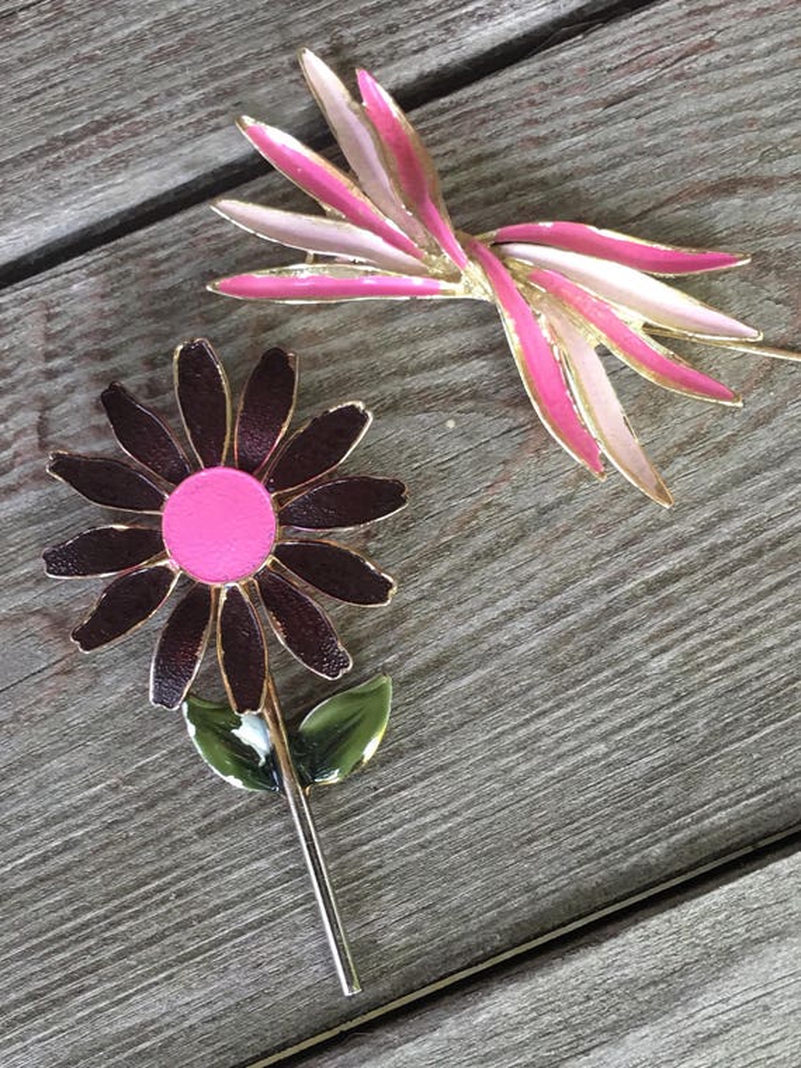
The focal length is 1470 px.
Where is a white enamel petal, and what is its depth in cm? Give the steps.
Location: (633, 291)
Endpoints: (498, 246), (756, 336)
Apparent span = √((756 − 498)² + (336 − 246)²) = 273 px
Actual span ≈ 4.2 cm
Depth = focal length × actual span ÷ apparent span = 1470 × 4.2 ÷ 273 = 22.6 cm
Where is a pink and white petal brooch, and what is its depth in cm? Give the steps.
Location: (496, 269)
Endpoints: (239, 125), (737, 404)
Apparent span = √((737 − 239)² + (404 − 125)²) = 571 px
Actual span ≈ 8.8 cm
Depth = focal length × actual span ÷ apparent span = 1470 × 8.8 ÷ 571 = 22.7 cm
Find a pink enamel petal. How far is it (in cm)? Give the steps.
Location: (620, 248)
Endpoints: (496, 231), (746, 262)
Apparent span = √((746 − 496)² + (262 − 231)²) = 252 px
Actual span ≈ 3.9 cm
Depth = focal length × actual span ÷ apparent span = 1470 × 3.9 ÷ 252 = 22.8 cm
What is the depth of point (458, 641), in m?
0.239
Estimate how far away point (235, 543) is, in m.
0.223
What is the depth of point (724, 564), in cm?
23.9
